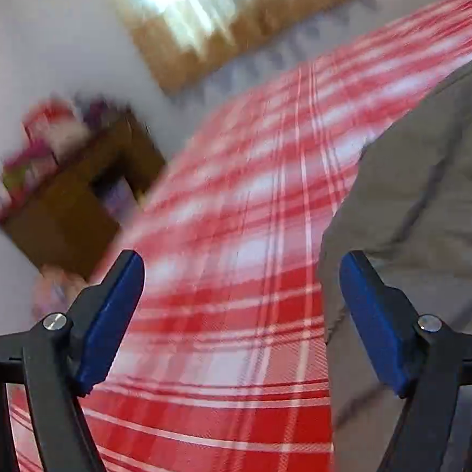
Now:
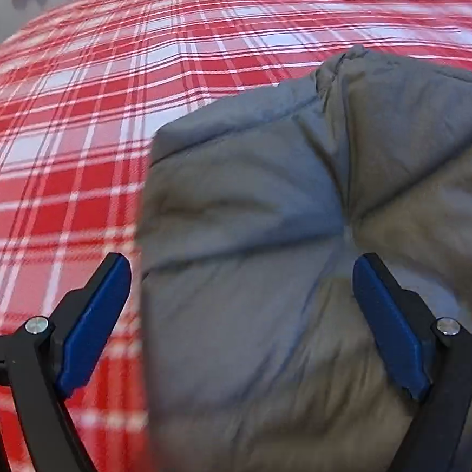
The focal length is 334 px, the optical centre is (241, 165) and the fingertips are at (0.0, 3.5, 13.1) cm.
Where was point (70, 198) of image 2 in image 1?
[307, 291]
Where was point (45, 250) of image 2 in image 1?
[292, 333]
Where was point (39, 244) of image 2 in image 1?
[285, 331]
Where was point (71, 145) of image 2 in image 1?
[295, 243]
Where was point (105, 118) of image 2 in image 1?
[317, 210]
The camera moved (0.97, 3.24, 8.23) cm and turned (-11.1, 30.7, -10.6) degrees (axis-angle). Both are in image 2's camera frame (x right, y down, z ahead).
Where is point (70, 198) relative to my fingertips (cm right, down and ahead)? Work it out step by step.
In image 1: (307, 291)
Lens distortion: too large to triangulate
Depth ≈ 24.9 cm
Right of the camera ≈ -14.1 cm
Down from the camera ≈ 2.7 cm
Offset = (right, down, depth) - fingertips = (-14.1, 2.7, 24.9) - (0.0, 3.5, 13.1) = (-14.1, -0.8, 11.8) cm
Would closing now pinch that exact spot? no
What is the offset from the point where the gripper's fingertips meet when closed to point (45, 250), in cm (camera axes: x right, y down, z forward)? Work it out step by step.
In image 1: (292, 333)
Lens distortion: too large to triangulate
Depth ≈ 21.0 cm
Right of the camera ≈ -14.4 cm
Down from the camera ≈ 6.2 cm
Offset = (right, down, depth) - fingertips = (-14.4, 6.2, 21.0) - (0.0, 3.5, 13.1) = (-14.4, 2.7, 7.9) cm
Would closing now pinch that exact spot? no
